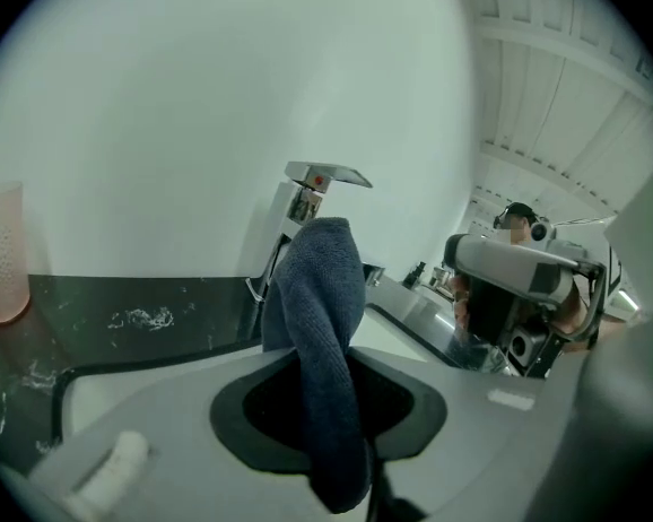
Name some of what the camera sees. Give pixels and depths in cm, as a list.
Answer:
- dark blue cloth (325, 318): 9.4 cm

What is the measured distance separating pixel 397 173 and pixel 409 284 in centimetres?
92.0

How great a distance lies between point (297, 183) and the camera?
17.1 cm

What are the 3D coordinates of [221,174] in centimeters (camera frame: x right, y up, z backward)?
(-12.2, 10.3, -17.0)

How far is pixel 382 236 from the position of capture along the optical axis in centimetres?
52.7

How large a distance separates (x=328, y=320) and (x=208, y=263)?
0.198m

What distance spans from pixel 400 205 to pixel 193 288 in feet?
1.873

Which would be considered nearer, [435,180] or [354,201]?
[354,201]

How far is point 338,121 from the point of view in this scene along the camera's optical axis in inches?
9.51

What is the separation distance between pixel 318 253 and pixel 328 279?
1.7 cm

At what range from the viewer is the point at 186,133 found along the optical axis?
122 millimetres

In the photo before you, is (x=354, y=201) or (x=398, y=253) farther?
(x=398, y=253)

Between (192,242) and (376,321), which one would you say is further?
(376,321)

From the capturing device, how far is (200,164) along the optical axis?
0.148 m

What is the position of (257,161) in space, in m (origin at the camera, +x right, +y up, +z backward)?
(-0.088, 0.129, -0.192)

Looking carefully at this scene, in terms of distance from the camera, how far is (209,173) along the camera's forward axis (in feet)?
0.524

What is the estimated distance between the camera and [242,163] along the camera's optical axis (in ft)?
0.592

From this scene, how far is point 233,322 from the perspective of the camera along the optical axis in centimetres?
15.4
